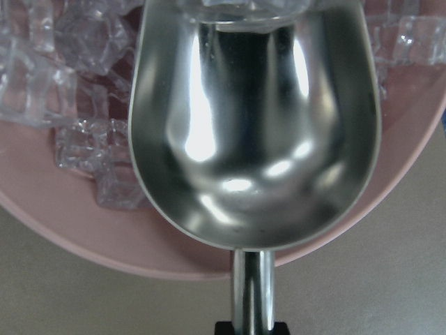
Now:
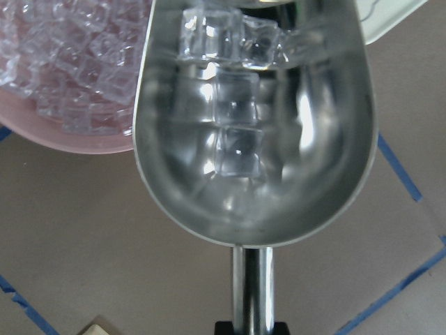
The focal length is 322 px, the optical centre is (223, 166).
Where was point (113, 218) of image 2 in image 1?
[136, 282]
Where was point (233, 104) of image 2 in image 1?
out of view
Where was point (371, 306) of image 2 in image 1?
out of view
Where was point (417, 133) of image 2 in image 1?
out of view
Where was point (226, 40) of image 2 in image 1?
out of view
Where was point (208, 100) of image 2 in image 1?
out of view
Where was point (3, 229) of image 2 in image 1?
out of view
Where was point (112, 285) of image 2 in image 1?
out of view
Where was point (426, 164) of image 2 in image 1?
out of view
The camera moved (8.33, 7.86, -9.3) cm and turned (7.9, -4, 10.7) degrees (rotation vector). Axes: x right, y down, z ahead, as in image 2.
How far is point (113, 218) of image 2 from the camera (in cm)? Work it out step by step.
Same point in image 1: (136, 282)
Lens distortion: small
Without the rotation = (136, 282) rotated by (-7.9, 4, -10.7) degrees = (183, 346)
Shift in y = 346 − 218 = 128 px
Pixels from centre = 346 − 166 = 180 px
Depth = (focal length × move down − pixels from centre × move ahead) ÷ shift = (322 × 7.86 − 180 × (-9.3)) ÷ 128 = (2530.92 − (-1674)) ÷ 128 = 4204.92 ÷ 128 = 32.9 cm
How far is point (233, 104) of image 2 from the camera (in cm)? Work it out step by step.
Same point in image 1: out of view, so can't triangulate
Estimated depth ≈ 14.1 cm
